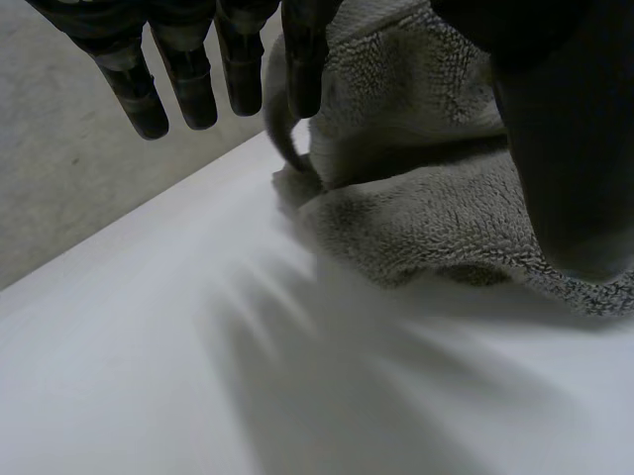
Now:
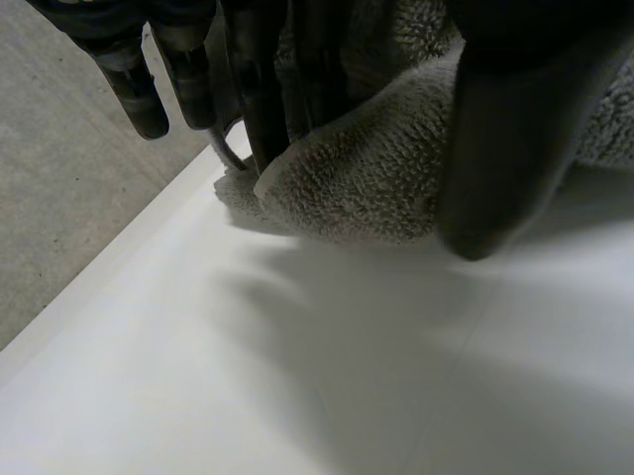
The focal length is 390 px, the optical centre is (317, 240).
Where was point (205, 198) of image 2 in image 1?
[263, 174]
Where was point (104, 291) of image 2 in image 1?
[160, 228]
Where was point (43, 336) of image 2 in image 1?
[103, 250]
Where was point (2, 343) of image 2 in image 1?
[69, 244]
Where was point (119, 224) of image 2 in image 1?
[185, 171]
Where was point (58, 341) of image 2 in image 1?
[115, 259]
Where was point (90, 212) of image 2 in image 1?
[164, 155]
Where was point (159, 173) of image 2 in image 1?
[230, 136]
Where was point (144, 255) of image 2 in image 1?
[199, 208]
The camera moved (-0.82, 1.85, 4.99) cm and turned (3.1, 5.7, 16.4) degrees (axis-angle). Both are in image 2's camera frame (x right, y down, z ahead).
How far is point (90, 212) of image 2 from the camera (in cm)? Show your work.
Same point in image 1: (164, 155)
Lens distortion: small
Corrected for the turn = (164, 155) rotated by (-3.1, -5.7, -16.4) degrees = (103, 227)
Disparity in y = 227 − 212 = 15 px
Pixels from centre = 227 − 240 = -13 px
Depth = (focal length × move down − pixels from centre × move ahead) / disparity = (390 × 1.85 − (-13) × 4.99) / 15 = (721.5 − (-64.87)) / 15 = 786.37 / 15 = 52.4 cm
